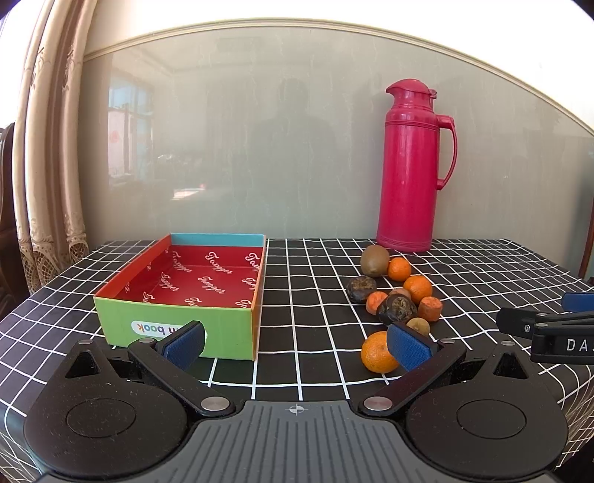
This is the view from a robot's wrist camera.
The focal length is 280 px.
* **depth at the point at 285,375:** 23cm.
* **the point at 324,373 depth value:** 23cm.
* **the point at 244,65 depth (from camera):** 53cm.
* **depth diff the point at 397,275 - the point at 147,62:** -8cm.
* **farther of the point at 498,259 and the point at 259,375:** The point at 498,259.
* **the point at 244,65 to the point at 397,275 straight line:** 56cm.
